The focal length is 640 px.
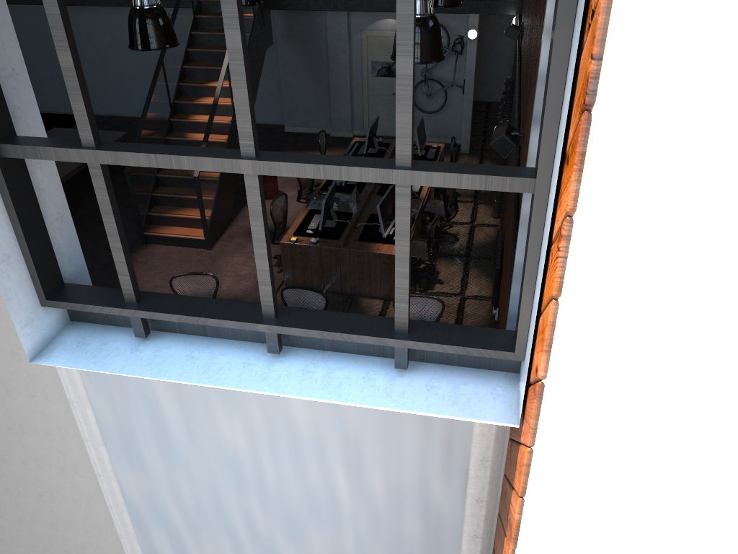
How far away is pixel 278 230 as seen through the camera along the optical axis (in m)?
9.64

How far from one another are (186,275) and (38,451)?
11.2ft

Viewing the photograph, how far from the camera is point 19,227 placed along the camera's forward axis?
2.91 m

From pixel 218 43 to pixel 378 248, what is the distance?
17.5 feet

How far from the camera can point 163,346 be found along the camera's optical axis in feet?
10.5

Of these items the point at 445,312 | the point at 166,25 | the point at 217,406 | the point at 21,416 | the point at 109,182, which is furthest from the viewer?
the point at 445,312

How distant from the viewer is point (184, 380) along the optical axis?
9.79 ft

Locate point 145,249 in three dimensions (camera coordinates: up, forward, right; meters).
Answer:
(0.43, 10.27, -3.59)

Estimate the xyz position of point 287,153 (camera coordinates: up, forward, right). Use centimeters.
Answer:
(50, 257, -33)

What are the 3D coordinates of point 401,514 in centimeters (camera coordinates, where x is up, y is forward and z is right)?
(-152, 410, 21)

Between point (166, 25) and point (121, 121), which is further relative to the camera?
point (121, 121)

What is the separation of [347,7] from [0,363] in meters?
9.54

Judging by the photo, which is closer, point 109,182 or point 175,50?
point 109,182

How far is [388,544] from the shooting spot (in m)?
4.30

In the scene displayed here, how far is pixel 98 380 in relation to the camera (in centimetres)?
398

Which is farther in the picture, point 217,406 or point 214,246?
point 214,246

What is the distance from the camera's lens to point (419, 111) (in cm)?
1372

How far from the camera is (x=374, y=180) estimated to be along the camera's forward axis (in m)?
2.45

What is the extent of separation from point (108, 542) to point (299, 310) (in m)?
3.25

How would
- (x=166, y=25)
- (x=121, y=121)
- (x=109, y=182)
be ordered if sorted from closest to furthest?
(x=109, y=182)
(x=166, y=25)
(x=121, y=121)

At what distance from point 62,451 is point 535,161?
3.77m

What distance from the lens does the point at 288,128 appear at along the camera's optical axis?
48.1 feet

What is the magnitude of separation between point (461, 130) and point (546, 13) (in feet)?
38.3
